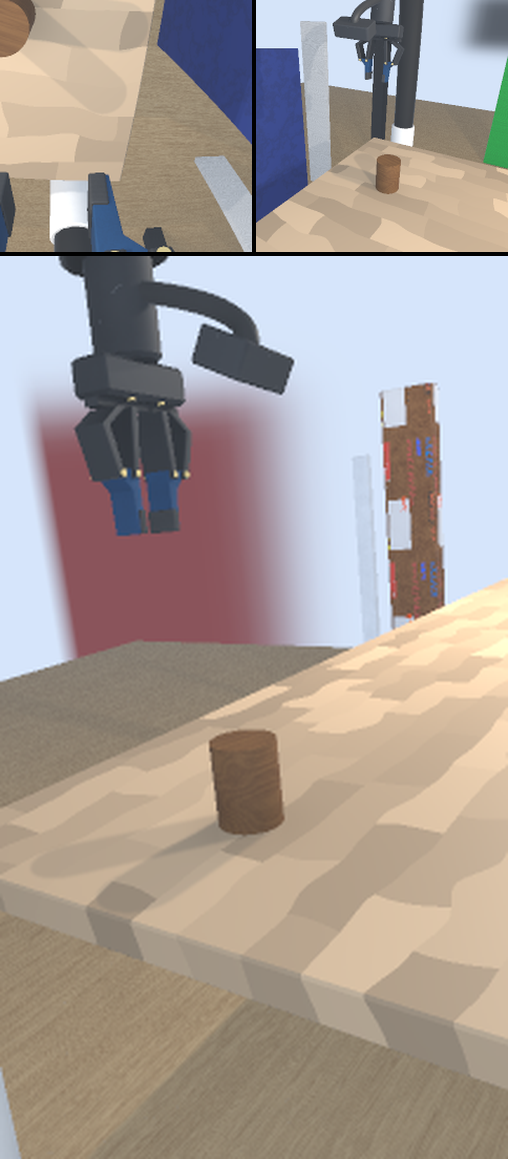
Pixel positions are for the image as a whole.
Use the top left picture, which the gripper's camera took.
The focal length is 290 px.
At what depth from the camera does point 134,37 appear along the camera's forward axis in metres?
0.340

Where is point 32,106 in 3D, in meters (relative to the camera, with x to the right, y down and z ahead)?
(-0.120, -0.025, 0.361)

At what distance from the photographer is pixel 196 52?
919 millimetres

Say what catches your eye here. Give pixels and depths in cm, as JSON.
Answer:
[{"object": "cylinder", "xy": [2, 24], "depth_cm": 23.2}]

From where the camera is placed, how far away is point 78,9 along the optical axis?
1.009 ft

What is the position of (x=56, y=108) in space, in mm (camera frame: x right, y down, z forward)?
(-90, -22, 370)

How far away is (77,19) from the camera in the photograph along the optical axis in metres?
0.313

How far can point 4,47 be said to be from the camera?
0.800 ft

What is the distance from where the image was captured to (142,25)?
33.4cm

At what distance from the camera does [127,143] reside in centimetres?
42.4

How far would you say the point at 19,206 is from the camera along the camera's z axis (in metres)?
1.660
